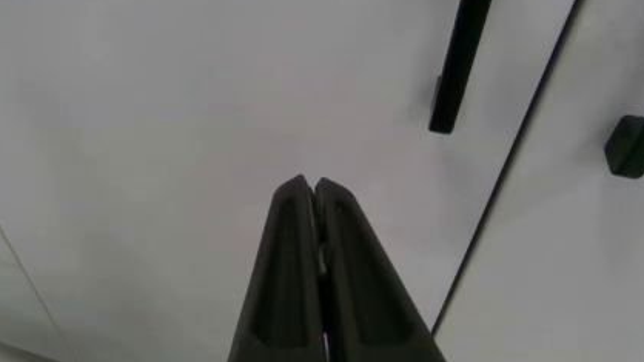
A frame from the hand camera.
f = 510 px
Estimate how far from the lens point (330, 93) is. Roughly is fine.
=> 26 cm
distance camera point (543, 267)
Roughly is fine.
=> 30 cm
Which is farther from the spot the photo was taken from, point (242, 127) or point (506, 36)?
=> point (242, 127)
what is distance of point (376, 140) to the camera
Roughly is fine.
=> 27 cm
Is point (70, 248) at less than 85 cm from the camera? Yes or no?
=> yes
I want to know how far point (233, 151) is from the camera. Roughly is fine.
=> 30 cm
